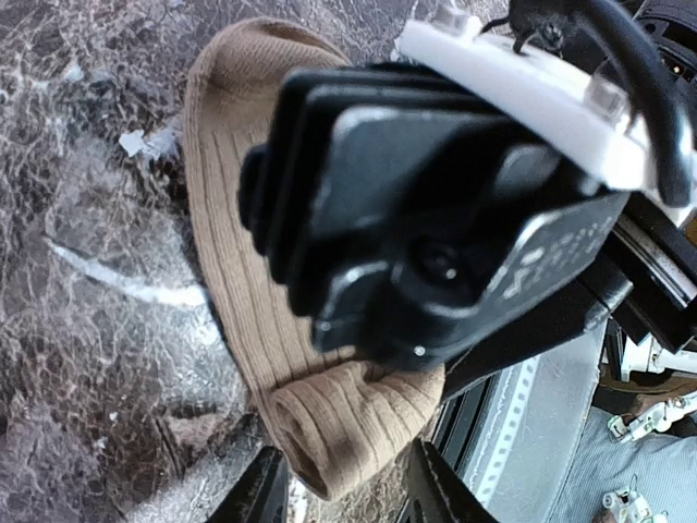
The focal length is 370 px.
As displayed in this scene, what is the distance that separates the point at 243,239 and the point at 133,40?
63 millimetres

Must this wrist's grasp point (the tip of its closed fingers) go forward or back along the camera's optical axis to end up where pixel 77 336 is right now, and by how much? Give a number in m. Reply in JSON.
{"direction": "back", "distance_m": 0.019}

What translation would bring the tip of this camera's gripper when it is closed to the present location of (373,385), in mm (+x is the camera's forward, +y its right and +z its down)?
(19, 8, -16)

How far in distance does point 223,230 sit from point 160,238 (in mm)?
17

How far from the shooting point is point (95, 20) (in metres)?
0.068

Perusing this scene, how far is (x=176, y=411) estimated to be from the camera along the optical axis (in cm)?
9.0

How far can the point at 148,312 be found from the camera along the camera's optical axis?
0.085m

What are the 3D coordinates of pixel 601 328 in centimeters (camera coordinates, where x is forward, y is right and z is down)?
(50.4, 43.2, 10.8)

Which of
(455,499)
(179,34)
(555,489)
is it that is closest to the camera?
(455,499)

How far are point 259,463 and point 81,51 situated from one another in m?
0.110

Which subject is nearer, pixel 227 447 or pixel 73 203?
pixel 73 203

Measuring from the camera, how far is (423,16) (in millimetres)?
155

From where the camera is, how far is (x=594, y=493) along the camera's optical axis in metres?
0.577

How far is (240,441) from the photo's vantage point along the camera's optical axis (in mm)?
103

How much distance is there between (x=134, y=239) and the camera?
82 mm

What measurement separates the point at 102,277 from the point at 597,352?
2.127ft

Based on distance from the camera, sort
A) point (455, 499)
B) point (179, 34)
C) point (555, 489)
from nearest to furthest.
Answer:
point (455, 499), point (179, 34), point (555, 489)

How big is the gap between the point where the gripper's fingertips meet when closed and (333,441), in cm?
0.8

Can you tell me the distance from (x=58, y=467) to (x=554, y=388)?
0.388 metres

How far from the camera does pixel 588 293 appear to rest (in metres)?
0.084

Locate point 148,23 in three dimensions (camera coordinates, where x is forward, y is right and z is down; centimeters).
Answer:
(7.7, -5.1, -6.5)

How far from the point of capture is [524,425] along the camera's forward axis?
0.854 feet

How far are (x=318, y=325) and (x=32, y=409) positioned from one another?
3.21 inches

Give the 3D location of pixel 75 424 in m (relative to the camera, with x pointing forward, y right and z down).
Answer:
(0.071, -0.066, 0.040)

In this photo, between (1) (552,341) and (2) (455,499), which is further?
(1) (552,341)

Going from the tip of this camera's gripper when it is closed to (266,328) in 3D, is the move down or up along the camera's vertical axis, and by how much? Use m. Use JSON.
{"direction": "up", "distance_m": 0.035}
